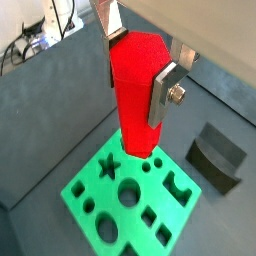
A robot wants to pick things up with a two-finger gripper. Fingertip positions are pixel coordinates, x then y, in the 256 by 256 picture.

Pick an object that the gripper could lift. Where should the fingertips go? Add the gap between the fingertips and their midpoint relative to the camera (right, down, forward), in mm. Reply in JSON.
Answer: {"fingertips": [[195, 170], [213, 160]], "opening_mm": 60, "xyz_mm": [207, 71, 404]}

